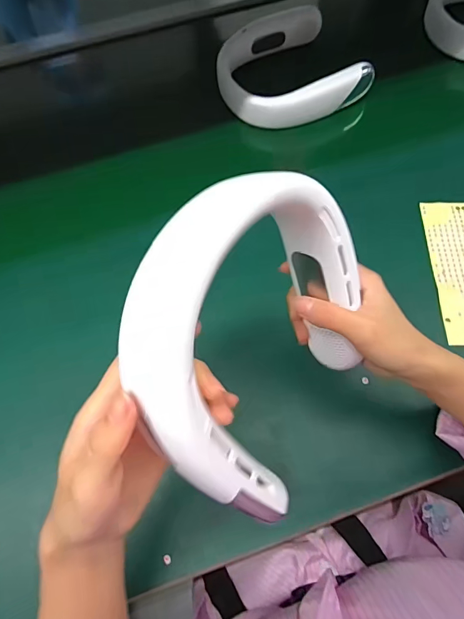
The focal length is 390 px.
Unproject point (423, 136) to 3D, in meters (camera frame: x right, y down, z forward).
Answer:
(0.365, -0.329, 0.742)

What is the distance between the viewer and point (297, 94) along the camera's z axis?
537mm

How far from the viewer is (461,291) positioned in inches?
17.55

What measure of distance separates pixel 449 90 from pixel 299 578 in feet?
2.533

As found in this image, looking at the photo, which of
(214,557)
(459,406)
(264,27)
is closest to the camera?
(459,406)

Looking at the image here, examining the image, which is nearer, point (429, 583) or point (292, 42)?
point (429, 583)

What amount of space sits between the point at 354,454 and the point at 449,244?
0.903ft

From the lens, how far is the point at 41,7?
1.211m

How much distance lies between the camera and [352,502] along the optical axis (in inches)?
14.28

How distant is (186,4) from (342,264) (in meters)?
1.272

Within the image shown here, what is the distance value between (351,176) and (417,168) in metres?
0.162

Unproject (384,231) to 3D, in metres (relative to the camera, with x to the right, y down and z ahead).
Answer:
(0.339, -0.174, 0.868)

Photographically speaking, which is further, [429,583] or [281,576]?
[281,576]

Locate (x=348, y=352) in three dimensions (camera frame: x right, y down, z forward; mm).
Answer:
(94, 35, 314)

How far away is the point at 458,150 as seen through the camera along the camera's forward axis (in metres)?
0.684

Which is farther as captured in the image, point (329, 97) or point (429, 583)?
point (329, 97)

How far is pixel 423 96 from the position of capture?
721 millimetres

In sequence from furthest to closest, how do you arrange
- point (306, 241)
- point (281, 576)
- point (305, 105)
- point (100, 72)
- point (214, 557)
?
point (100, 72) > point (305, 105) > point (281, 576) > point (214, 557) > point (306, 241)

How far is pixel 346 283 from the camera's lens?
0.276 metres

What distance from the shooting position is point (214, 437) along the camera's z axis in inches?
7.72

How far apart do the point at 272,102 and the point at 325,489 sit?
48.4cm

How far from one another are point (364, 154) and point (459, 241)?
476mm

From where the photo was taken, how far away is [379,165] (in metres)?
0.840
